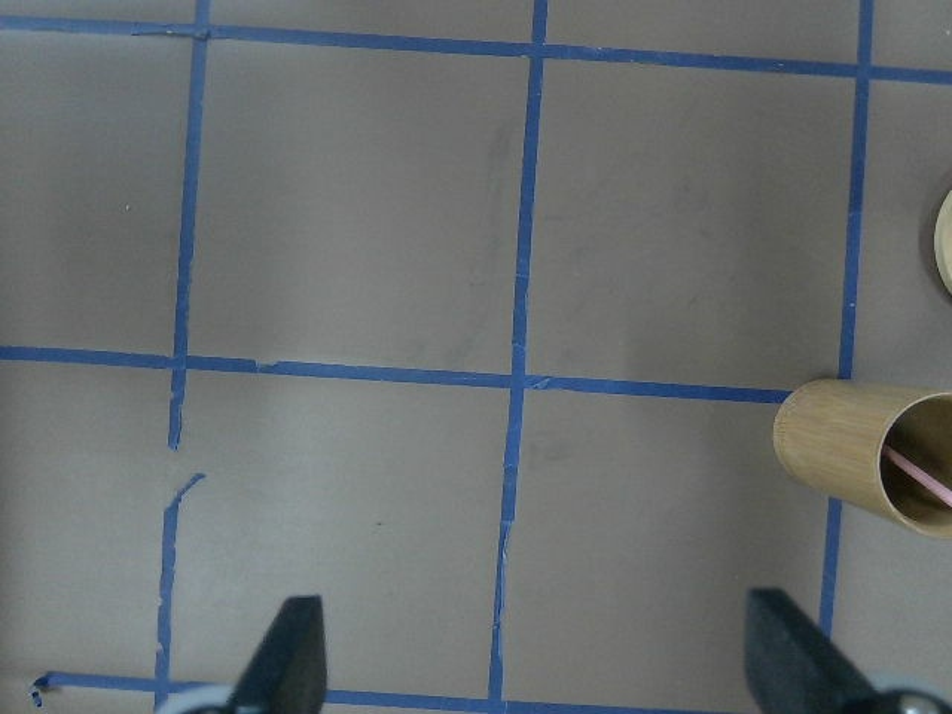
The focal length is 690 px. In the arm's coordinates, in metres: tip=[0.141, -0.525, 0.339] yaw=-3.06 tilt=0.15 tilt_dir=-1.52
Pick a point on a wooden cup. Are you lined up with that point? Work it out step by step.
Wooden cup: pixel (869, 452)
Where the gripper would land: (496, 456)
Error right in the image ≈ 0.203 m
Error up in the image ≈ 0.009 m
Image right, in the arm's axes = (cos(yaw), sin(yaw)) = (cos(-3.06), sin(-3.06)) = (-0.997, -0.082)
Image up, in the arm's axes = (-sin(yaw), cos(yaw)) = (0.082, -0.997)
Move = error right · image right + error up · image up = 0.203 · (-0.997, -0.082) + 0.009 · (0.082, -0.997) = (-0.202, -0.026) m
Goal = tip + move = (0.141, -0.525) + (-0.202, -0.026) = (-0.061, -0.551) m
Distance to move = √((-0.202)² + (-0.026)²) = 0.204 m
Lined up (within 0.02 m)? 0.204 ≥ 0.02, so no
